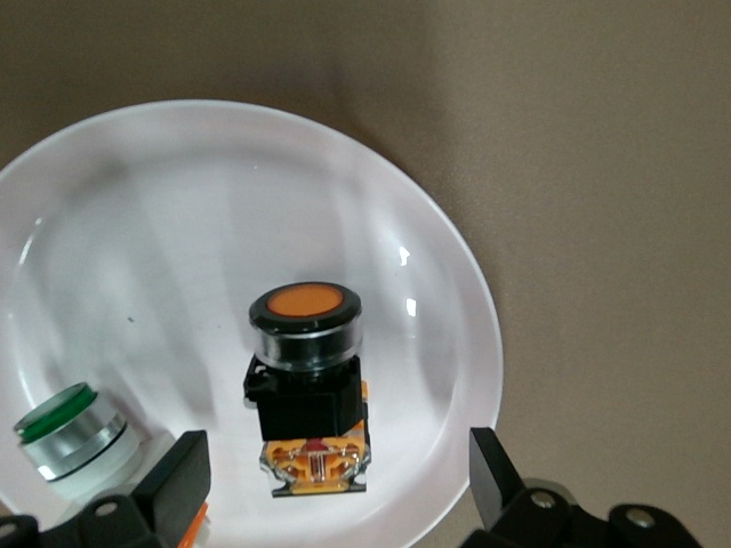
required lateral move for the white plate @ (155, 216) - Left
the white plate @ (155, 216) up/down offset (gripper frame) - Up: 81 mm
